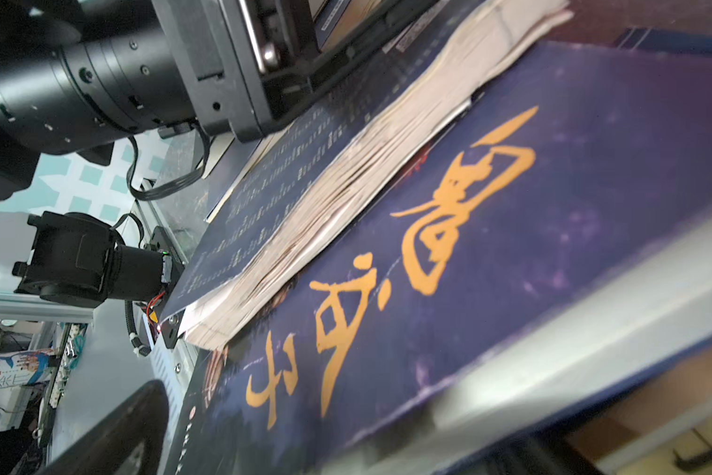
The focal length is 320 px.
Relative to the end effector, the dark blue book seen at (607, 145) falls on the right.
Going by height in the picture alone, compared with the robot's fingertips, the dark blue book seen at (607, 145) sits higher.
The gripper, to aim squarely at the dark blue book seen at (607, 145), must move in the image up.
